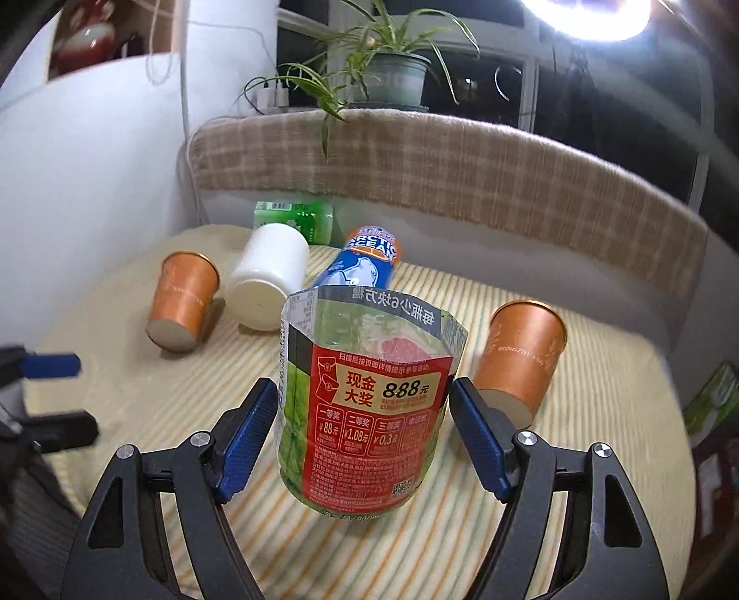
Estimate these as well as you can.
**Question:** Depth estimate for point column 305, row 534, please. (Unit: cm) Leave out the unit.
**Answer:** 12.4

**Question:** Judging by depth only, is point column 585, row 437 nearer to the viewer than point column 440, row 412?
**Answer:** no

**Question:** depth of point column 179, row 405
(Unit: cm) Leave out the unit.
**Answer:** 18.5

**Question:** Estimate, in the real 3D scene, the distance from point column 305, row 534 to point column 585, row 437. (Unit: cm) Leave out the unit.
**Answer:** 22.5

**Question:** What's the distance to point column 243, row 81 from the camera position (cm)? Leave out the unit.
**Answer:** 47.5

